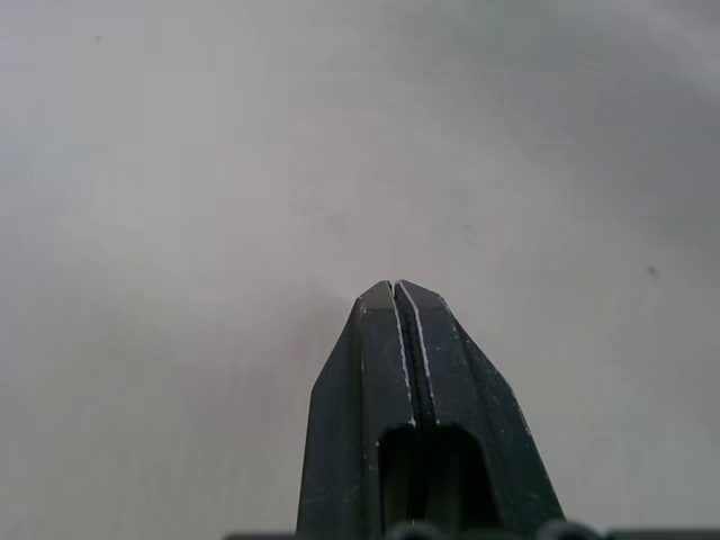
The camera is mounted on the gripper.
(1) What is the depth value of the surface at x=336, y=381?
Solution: around 2.6 inches
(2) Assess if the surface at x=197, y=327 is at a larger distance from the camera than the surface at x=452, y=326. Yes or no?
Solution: yes
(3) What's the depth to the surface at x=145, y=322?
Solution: around 4.5 inches
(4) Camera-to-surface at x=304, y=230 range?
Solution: around 5.3 inches
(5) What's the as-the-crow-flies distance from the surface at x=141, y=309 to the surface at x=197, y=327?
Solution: around 0.6 inches
